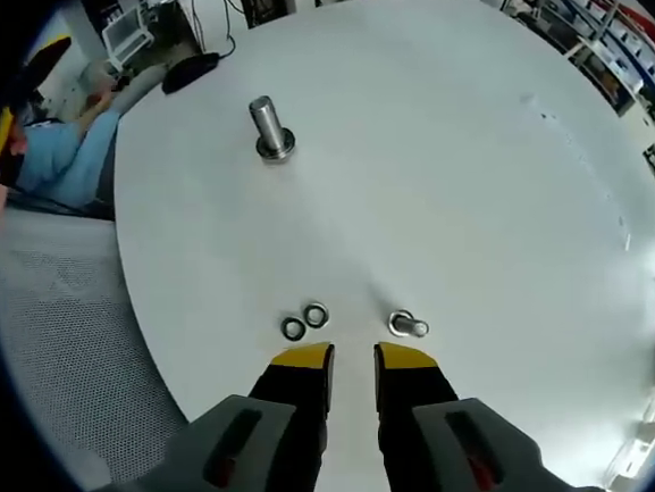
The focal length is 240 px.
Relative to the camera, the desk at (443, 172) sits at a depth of 20.2 centimetres.
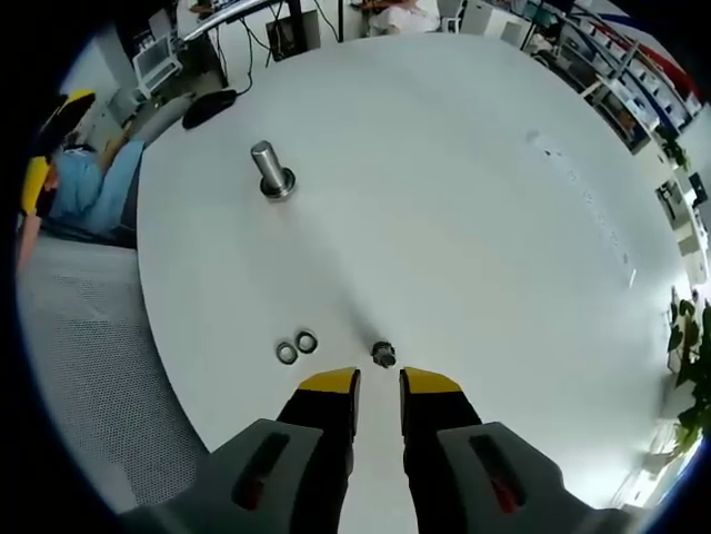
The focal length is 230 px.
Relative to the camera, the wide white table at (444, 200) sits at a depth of 22.9 centimetres.
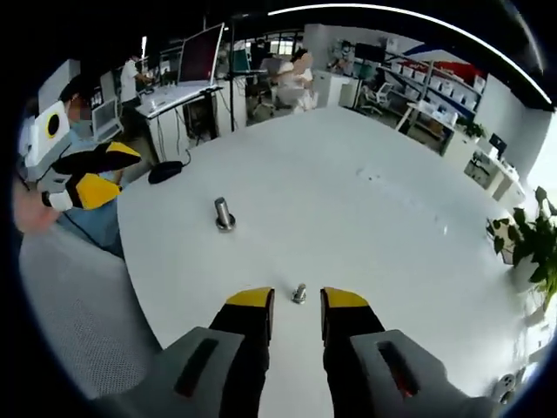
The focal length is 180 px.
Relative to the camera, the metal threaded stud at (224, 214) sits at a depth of 30.1 centimetres.
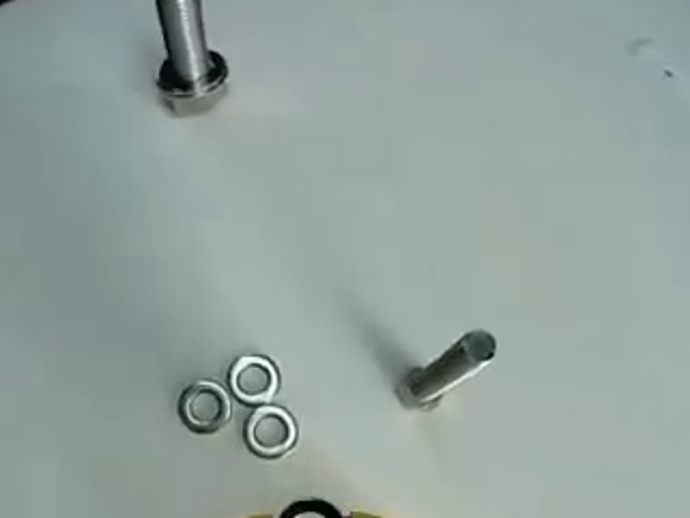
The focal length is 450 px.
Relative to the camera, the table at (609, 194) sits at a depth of 22.9 centimetres.
